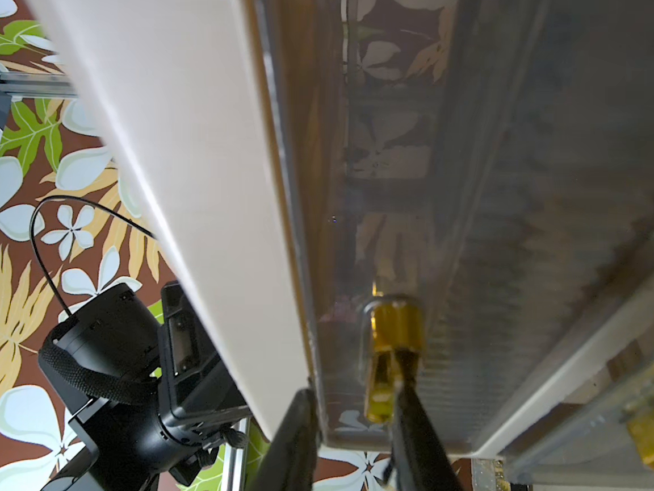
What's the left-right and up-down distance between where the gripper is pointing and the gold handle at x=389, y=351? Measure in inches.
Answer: 0.3 inches right and 0.8 inches up
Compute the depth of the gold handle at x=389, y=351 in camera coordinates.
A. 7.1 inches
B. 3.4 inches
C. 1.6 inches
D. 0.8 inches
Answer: B
